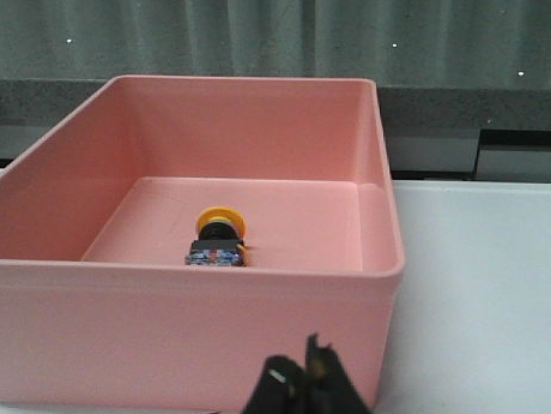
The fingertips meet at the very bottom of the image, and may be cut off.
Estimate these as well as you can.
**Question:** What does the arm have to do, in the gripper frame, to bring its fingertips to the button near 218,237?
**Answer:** The hand-frame displacement from the fingertips to the button near 218,237 is 5.9 centimeters to the left, 7.9 centimeters down and 30.2 centimeters forward.

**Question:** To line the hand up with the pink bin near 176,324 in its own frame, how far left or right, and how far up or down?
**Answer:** You'd move 6.0 centimeters to the left and 7.0 centimeters down.

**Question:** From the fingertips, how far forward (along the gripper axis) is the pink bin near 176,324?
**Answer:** 15.6 centimeters.

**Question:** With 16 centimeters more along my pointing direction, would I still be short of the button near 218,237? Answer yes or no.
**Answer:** yes

